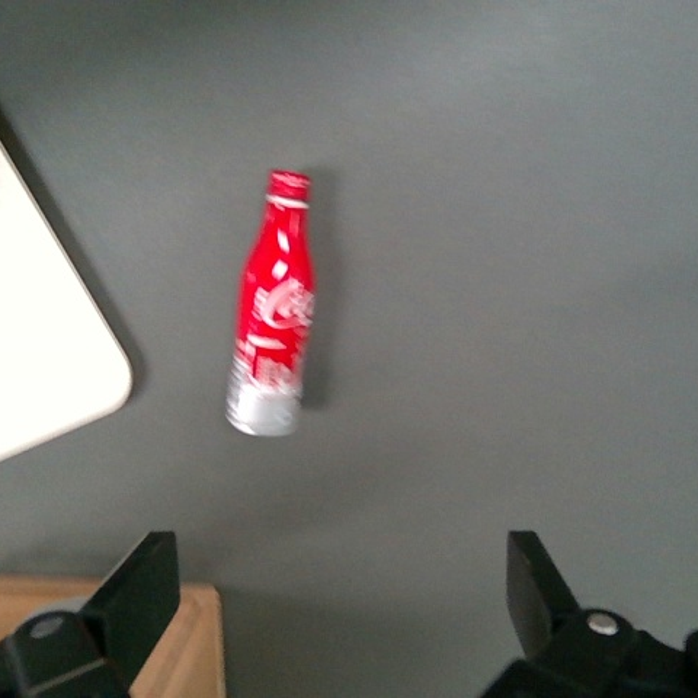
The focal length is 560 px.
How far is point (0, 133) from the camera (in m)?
0.398
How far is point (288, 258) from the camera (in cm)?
37.7
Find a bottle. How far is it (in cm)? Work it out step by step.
Location: (275, 297)
Edge pixels: (258, 433), (293, 172)
Size in the image = √((293 - 258)² + (433 - 172)²) = 263 px
Actual size ≈ 18.4 cm
Depth = focal length × actual size / size in the image = 560 × 18.4 / 263 = 39.2 cm
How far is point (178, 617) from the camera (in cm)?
47.7
